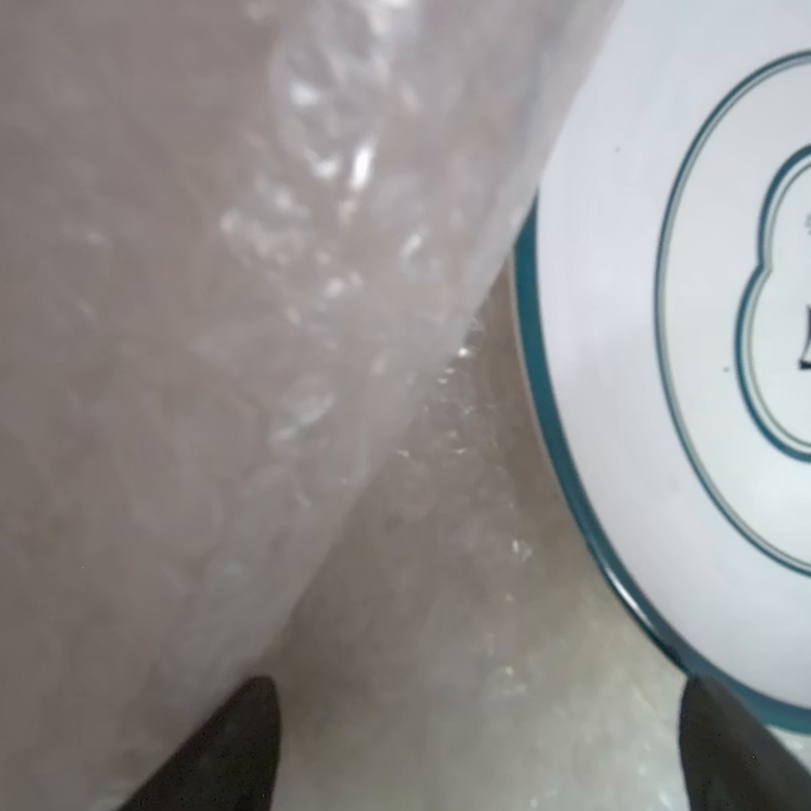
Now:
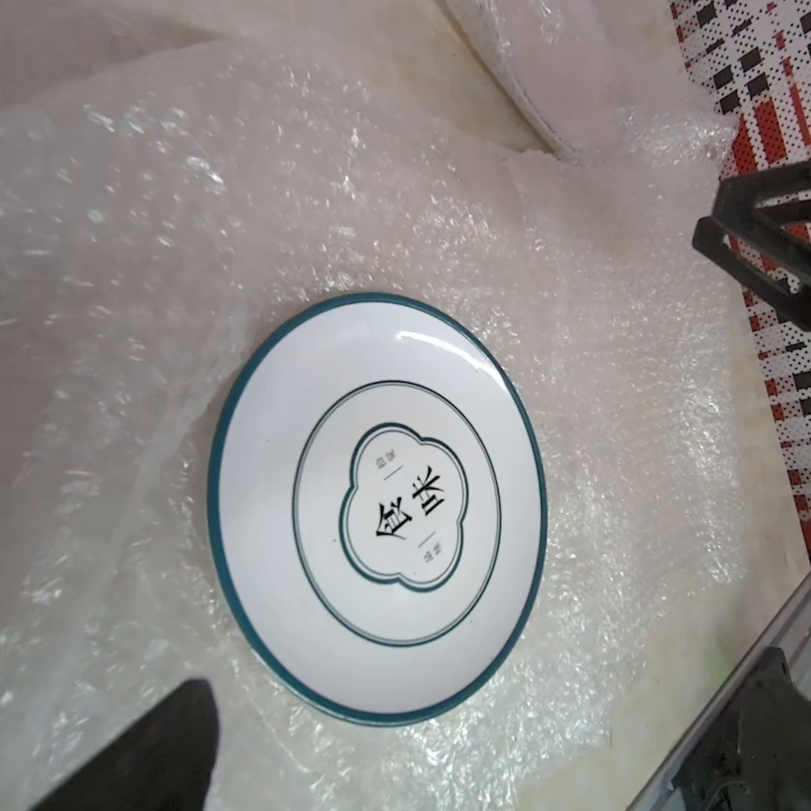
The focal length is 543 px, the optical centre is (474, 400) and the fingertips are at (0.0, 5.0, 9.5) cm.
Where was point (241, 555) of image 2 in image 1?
[574, 373]
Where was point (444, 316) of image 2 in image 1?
out of view
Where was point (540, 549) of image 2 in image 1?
out of view
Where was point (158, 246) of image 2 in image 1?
out of view
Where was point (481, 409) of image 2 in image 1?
out of view
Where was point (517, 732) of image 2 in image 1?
out of view
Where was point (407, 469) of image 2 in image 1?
out of view
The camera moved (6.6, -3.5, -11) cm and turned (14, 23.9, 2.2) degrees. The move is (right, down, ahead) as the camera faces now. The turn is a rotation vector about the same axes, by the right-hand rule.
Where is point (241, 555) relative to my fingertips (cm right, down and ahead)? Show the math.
Match in image 1: (574, 373)
Lens distortion: small
With the camera's turn undone = (574, 373) rotated by (-14, -23.9, -2.2) degrees = (344, 510)
Disparity in x = 344 - 241 = 103 px
Pixels from centre = 344 - 474 = -130 px
Depth = (focal length * move right - pixels from centre * move ahead) / disparity = (543 * 6.6 - (-130) * (-11)) / 103 = (3583.8 - 1430) / 103 = 2153.8 / 103 = 20.9 cm
Right of the camera ≈ -9.0 cm
Down from the camera ≈ 5.6 cm
Offset = (right, down, depth) - fingertips = (-9.0, 5.6, 20.9) - (0.0, 5.0, 9.5) = (-9.0, 0.6, 11.4) cm
If I closed now, would that point be between the fingertips? no
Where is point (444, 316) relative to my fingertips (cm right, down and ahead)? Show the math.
Match in image 1: out of view, so can't triangulate
Estimated depth ≈ 30.3 cm
Right of the camera ≈ -1.7 cm
Down from the camera ≈ -4.4 cm
Offset = (right, down, depth) - fingertips = (-1.7, -4.4, 30.3) - (0.0, 5.0, 9.5) = (-1.7, -9.4, 20.8) cm
If I closed now, would that point be between the fingertips? no
